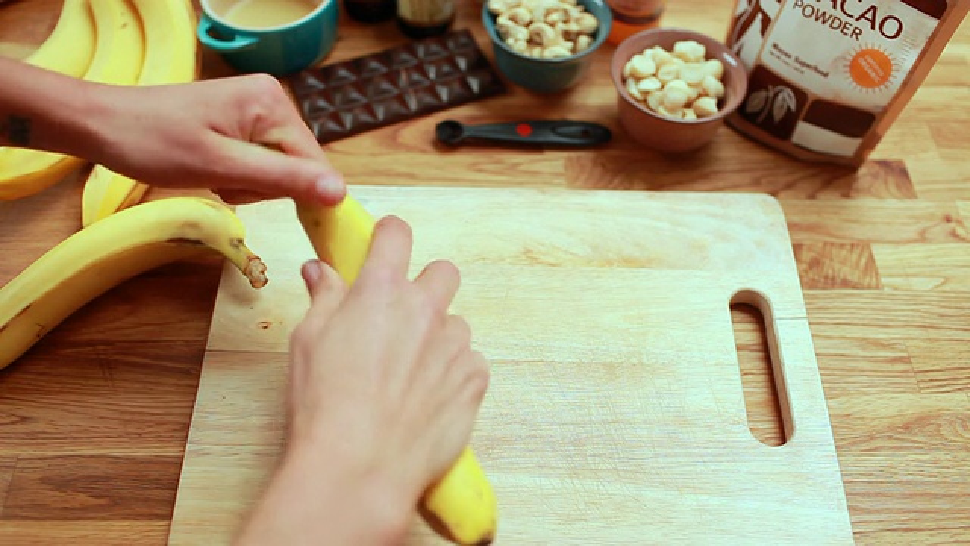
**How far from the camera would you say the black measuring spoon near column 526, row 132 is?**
86.4 centimetres

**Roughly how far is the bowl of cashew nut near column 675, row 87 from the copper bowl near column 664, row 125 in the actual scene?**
2.7 centimetres

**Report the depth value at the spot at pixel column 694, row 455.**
71.9 centimetres

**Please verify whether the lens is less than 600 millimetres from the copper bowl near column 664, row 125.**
no

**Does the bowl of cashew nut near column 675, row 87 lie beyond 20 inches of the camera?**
yes

